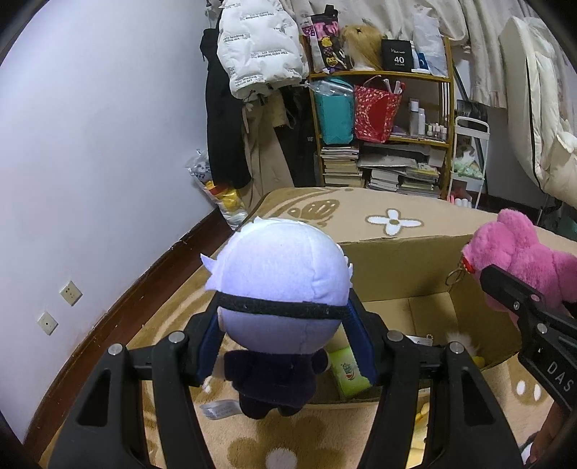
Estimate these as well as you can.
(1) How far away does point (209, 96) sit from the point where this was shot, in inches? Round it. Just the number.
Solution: 34
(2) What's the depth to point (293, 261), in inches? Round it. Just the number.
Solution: 4
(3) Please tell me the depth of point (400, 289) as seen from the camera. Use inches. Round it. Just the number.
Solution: 10
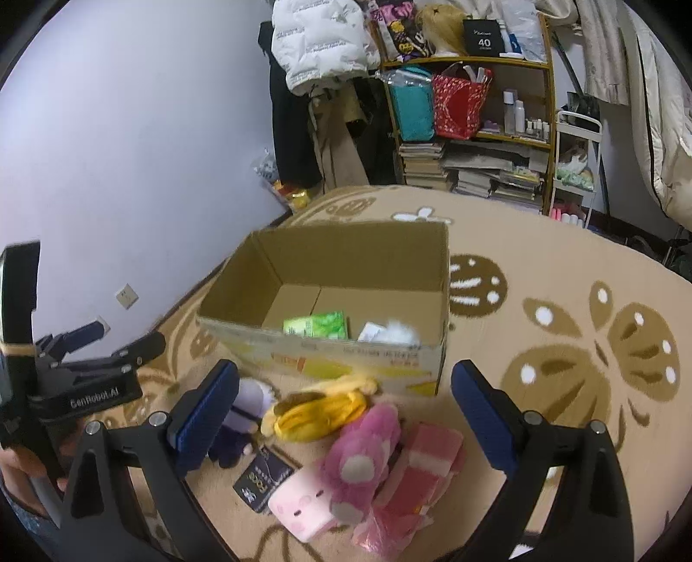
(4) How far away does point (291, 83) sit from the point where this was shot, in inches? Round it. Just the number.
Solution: 27
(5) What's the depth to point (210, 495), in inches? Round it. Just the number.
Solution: 8
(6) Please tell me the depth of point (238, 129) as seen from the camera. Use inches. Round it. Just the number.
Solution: 41
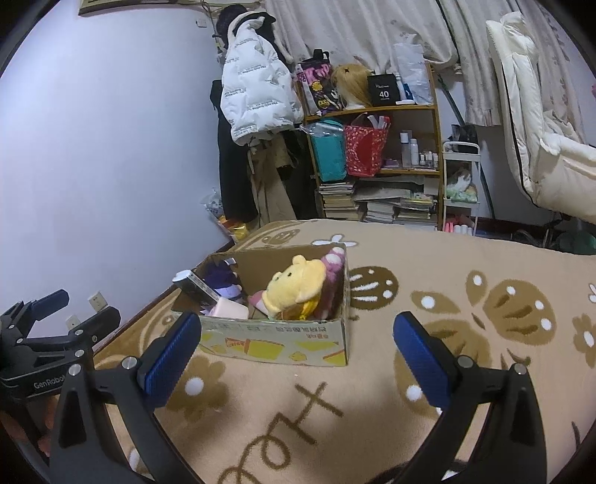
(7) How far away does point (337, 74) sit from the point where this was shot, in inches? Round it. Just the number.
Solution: 37
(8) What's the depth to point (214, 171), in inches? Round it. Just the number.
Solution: 53
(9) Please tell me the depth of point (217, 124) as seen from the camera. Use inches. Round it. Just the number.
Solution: 50
